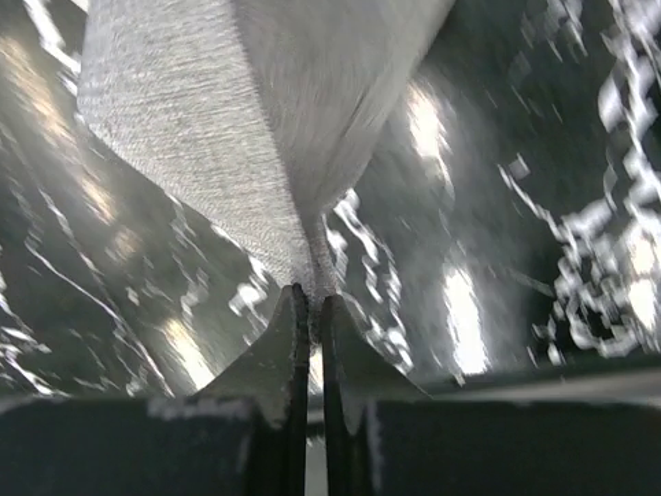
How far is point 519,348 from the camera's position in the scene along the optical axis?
285 mm

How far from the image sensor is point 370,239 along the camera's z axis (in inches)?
9.84

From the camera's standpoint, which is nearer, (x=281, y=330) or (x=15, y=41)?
(x=281, y=330)

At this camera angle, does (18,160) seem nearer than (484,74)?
No

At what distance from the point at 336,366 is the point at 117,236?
0.198 m

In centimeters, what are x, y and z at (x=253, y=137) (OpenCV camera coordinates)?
(-1.7, -2.4, 11.7)

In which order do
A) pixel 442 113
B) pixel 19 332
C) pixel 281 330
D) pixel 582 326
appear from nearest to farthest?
pixel 281 330, pixel 442 113, pixel 582 326, pixel 19 332

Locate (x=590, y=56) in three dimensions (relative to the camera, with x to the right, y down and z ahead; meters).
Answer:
(0.096, -0.071, 0.196)

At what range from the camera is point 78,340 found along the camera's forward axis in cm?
30.5

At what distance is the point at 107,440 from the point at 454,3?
0.193 metres

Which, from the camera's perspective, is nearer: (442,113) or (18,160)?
(442,113)

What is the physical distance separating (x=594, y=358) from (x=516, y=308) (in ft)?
0.189

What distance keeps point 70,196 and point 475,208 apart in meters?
0.185

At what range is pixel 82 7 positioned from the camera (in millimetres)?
191

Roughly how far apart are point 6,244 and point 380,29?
0.219m

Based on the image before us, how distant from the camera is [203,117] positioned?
0.116 meters

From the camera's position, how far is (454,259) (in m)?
0.254

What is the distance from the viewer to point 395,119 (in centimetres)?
21.5

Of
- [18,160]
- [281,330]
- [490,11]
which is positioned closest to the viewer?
[281,330]

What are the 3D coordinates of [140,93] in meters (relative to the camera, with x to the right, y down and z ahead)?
(-0.042, -0.034, 0.116)

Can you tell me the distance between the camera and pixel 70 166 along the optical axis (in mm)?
238

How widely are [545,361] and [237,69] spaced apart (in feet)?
0.800

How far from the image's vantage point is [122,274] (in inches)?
10.77
